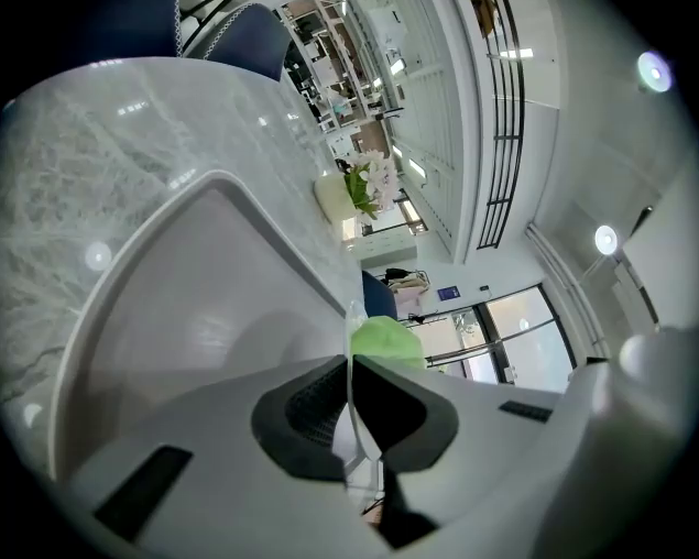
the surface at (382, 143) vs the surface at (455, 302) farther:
the surface at (382, 143)
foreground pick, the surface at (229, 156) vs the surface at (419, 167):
the surface at (229, 156)
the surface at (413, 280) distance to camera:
10 ft
